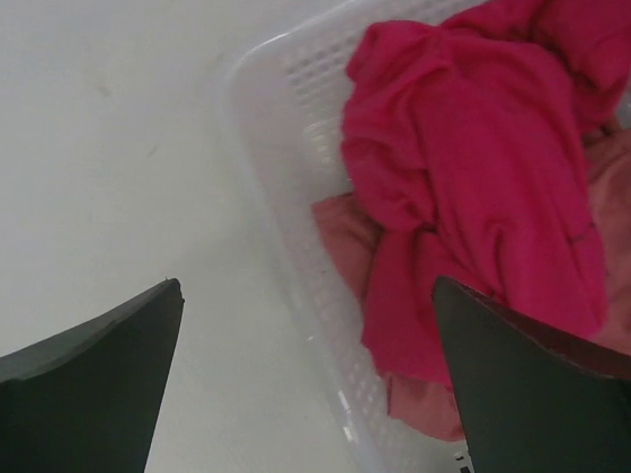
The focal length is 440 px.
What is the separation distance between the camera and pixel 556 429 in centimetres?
7.7

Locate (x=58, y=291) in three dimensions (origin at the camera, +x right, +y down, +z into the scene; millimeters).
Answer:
(-223, 47, 375)

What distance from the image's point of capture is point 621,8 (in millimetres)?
255

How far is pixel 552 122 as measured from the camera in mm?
269

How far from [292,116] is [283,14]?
94 millimetres

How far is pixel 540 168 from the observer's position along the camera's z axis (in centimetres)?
24.9

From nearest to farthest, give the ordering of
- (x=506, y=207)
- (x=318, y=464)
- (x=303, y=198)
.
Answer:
(x=506, y=207)
(x=303, y=198)
(x=318, y=464)

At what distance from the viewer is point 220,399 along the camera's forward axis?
0.363 meters

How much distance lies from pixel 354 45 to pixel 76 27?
0.824 ft

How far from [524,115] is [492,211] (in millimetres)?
64

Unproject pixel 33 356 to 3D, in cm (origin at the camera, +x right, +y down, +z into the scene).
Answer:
(-5.5, 2.3, 8.4)

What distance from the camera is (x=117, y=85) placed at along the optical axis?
36.9 centimetres

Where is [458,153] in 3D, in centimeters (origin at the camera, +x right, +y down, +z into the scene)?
(8.2, -4.8, 25.3)

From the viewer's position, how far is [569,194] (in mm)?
249

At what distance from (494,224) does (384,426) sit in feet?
0.461

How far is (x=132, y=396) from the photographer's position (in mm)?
107

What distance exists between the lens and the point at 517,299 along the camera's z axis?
0.253m

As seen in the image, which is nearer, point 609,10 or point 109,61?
point 609,10

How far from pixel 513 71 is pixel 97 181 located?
33.0 centimetres

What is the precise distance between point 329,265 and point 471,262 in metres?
0.090

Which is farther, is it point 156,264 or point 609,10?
point 156,264

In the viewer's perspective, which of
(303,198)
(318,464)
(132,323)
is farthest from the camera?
(318,464)

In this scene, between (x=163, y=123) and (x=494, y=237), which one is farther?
(x=163, y=123)
